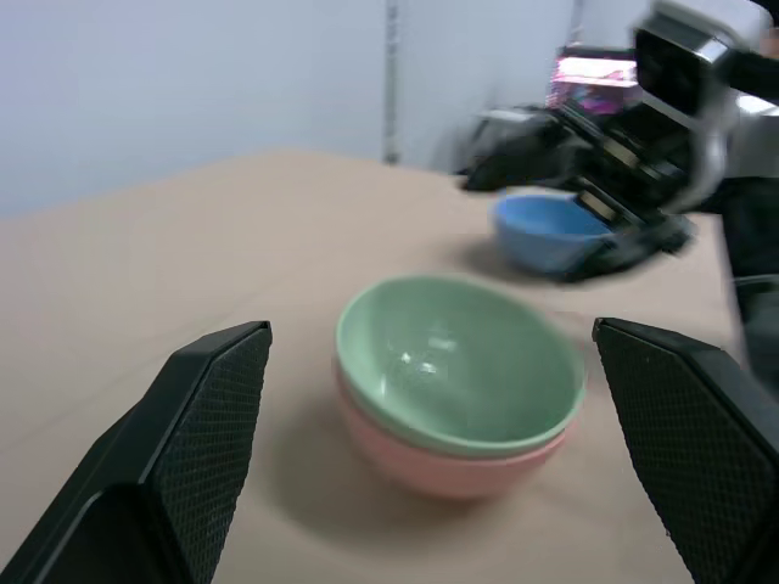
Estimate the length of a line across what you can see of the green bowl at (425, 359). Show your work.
True size ≈ 12.5 cm
Endpoints: (336, 333), (579, 404)
Size in pixels = √((579 - 336)² + (404 - 333)²) = 253 px
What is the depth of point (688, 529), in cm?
7.0
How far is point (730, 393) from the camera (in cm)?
6.5
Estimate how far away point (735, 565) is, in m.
0.062
